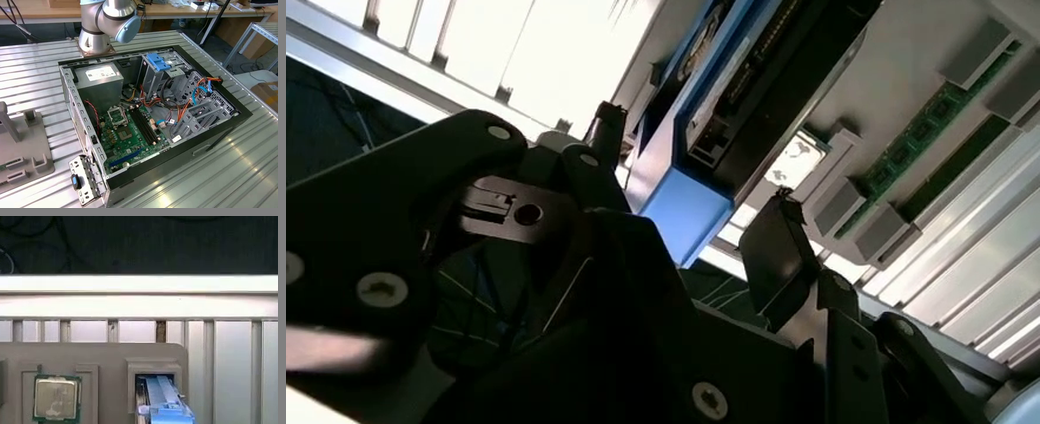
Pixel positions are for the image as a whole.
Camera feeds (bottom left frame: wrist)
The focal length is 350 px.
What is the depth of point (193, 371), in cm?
29.0
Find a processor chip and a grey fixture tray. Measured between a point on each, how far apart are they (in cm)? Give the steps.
Processor chip: pixel (57, 399), depth ≈ 27.0 cm
Grey fixture tray: pixel (64, 356), depth ≈ 28.1 cm
Difference in the image plane ≈ 3.3 cm
Depth difference = 28.1 - 27.0 = 1.1 cm
Distance = √(difference in the image plane² + depth difference²) = √(3.3² + 1.1²) = 3.5 cm
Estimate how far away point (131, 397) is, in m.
0.245
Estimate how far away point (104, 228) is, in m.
1.102
